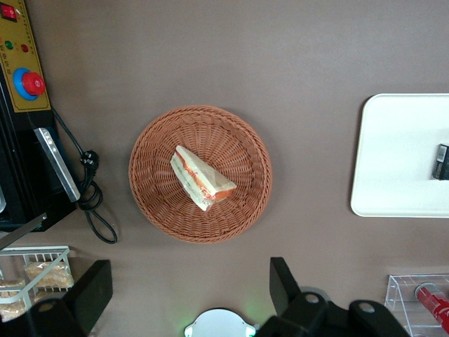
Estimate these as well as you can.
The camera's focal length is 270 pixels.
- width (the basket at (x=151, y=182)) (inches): 11.4
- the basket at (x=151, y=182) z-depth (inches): 23.5
